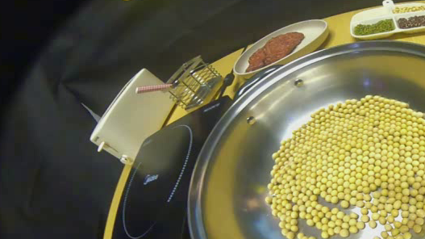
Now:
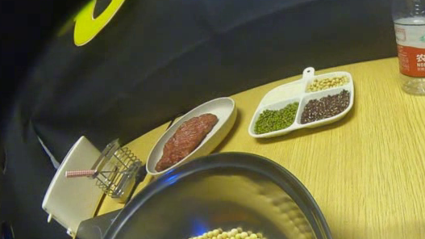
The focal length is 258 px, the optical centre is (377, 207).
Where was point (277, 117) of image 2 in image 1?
[373, 27]
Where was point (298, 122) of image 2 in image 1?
[399, 28]
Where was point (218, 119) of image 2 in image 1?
[305, 35]
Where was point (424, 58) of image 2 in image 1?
out of view
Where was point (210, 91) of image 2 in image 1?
[286, 18]
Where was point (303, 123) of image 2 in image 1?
[403, 29]
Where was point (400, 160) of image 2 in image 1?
out of view
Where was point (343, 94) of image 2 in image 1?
out of view
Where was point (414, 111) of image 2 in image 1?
out of view
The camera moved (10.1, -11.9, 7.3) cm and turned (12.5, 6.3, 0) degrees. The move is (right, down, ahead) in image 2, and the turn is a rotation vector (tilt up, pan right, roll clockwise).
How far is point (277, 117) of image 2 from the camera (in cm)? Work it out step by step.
Match in image 1: (373, 27)
Lens distortion: too large to triangulate
Depth by eye ≈ 33.9 cm
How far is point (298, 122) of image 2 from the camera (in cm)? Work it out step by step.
Match in image 1: (399, 28)
Lens distortion: too large to triangulate
Depth by eye ≈ 30.9 cm
